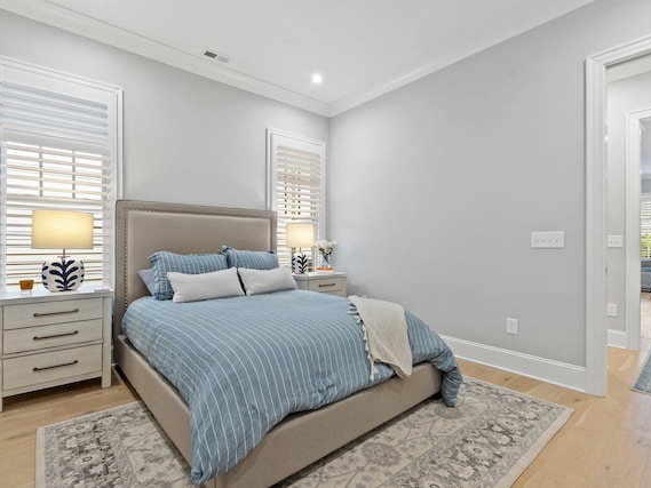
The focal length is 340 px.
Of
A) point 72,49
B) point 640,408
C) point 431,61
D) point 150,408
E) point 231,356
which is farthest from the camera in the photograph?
point 431,61

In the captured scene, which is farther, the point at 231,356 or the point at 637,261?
the point at 637,261

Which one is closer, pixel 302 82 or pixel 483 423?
pixel 483 423

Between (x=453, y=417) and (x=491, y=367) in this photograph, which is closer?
(x=453, y=417)

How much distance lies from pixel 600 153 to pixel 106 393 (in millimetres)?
3897

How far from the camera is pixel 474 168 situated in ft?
10.4

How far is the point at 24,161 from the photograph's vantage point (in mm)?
2507

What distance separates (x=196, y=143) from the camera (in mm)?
3409

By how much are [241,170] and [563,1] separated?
3.11 meters

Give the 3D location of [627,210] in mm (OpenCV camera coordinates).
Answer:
(3122, -344, 3662)

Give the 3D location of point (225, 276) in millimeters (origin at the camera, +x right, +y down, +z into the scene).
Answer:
(-829, 265, 2768)

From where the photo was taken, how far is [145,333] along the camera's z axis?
212 centimetres

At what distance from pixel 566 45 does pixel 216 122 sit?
3.13 metres

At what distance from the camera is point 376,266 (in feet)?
13.2

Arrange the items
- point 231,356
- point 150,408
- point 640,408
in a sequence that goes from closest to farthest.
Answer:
1. point 231,356
2. point 150,408
3. point 640,408

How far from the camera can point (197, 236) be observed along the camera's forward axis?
329 cm

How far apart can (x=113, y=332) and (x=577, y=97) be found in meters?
4.09

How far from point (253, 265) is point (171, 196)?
1068mm

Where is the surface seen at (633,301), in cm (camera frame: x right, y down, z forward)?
(312, 58, 359)

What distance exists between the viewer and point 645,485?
1567 millimetres

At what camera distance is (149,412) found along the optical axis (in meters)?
2.10

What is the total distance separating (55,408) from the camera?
6.99 feet

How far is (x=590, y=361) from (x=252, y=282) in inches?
102
